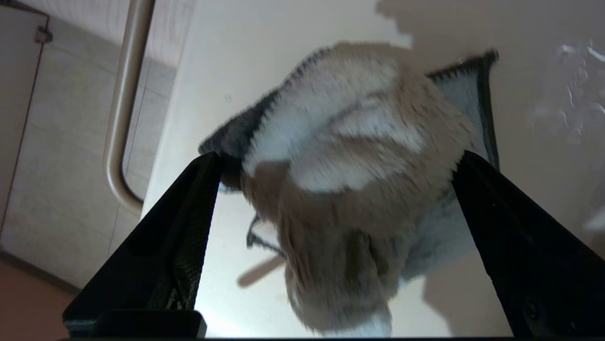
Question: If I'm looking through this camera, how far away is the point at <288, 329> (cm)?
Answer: Looks like 19.6 cm.

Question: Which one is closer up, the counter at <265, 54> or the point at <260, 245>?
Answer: The counter at <265, 54> is nearer the lens.

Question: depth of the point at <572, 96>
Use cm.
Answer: It's about 14.3 cm away.

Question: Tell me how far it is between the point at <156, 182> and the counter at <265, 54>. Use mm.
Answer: Just about 97 mm.

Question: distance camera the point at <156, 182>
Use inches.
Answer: The depth is 7.4 in.

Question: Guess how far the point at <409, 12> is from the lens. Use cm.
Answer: Its depth is about 14.7 cm.

